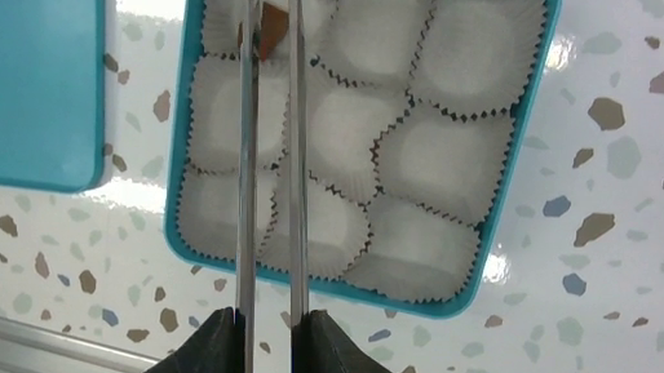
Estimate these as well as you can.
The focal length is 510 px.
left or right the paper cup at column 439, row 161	right
